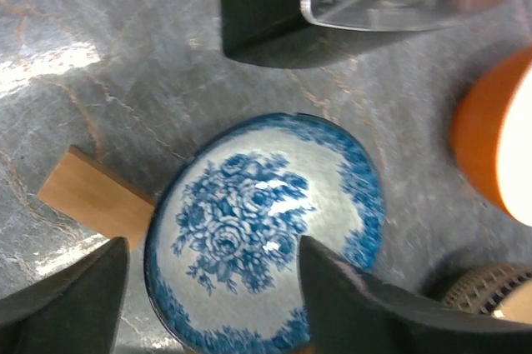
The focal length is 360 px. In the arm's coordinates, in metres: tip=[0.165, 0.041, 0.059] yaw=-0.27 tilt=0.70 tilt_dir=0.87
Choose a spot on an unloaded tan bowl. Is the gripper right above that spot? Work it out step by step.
Unloaded tan bowl: at (508, 117)
Spot straight below the gripper: (190, 223)
Error right in the picture ≈ 0.167 m
Error up in the picture ≈ 0.050 m
Picture right, in the arm's axes = (cos(yaw), sin(yaw)) = (cos(-0.27), sin(-0.27)) = (0.964, -0.267)
Picture up, in the arm's axes = (-sin(yaw), cos(yaw)) = (0.267, 0.964)
Move = error right × picture right + error up × picture up = 0.167 × (0.964, -0.267) + 0.050 × (0.267, 0.964) = (0.174, 0.004) m
Goal = tip + move = (0.165, 0.041) + (0.174, 0.004) = (0.339, 0.045) m
Distance to move = √(0.174² + 0.004²) = 0.174 m
Lined up (within 0.02 m)? 0.174 ≥ 0.02, so no
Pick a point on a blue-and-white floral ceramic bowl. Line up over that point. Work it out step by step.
Blue-and-white floral ceramic bowl: at (277, 183)
Spot straight below the gripper: (190, 223)
Error right in the picture ≈ 0.046 m
Error up in the picture ≈ 0.017 m
Picture right, in the arm's axes = (cos(yaw), sin(yaw)) = (cos(-0.27), sin(-0.27)) = (0.964, -0.267)
Picture up, in the arm's axes = (-sin(yaw), cos(yaw)) = (0.267, 0.964)
Move = error right × picture right + error up × picture up = 0.046 × (0.964, -0.267) + 0.017 × (0.267, 0.964) = (0.049, 0.004) m
Goal = tip + move = (0.165, 0.041) + (0.049, 0.004) = (0.214, 0.045) m
Distance to move = √(0.049² + 0.004²) = 0.049 m
Already lined up (within 0.02 m)? 0.049 ≥ 0.02, so no
